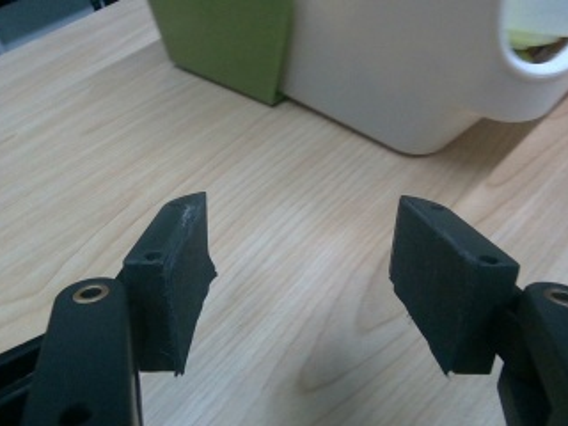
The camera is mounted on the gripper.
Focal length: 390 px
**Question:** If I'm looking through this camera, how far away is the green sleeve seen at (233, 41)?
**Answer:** 9 inches

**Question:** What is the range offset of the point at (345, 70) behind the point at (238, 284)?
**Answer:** 1 inch

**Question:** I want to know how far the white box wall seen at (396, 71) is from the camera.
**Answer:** 6 inches

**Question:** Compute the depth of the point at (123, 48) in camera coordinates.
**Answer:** 14 inches

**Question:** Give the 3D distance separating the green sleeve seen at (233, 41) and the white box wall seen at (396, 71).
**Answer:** 4 inches

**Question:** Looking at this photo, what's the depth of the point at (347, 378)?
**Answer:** 5 inches

